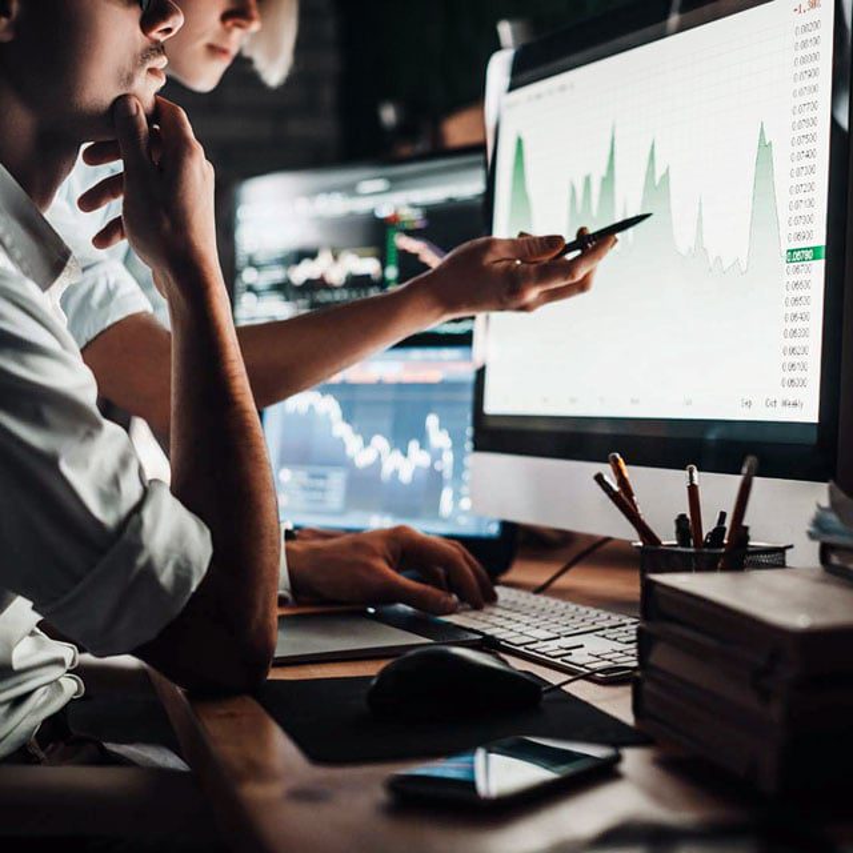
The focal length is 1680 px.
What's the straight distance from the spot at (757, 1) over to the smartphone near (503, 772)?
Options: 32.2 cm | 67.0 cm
67.0 cm
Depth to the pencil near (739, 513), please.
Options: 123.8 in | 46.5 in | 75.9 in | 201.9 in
46.5 in
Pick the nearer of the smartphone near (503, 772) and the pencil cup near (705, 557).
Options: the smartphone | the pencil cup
the smartphone
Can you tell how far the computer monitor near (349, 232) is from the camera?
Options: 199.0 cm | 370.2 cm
199.0 cm
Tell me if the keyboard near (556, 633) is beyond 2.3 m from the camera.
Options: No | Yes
No
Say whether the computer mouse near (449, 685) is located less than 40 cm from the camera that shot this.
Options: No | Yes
No
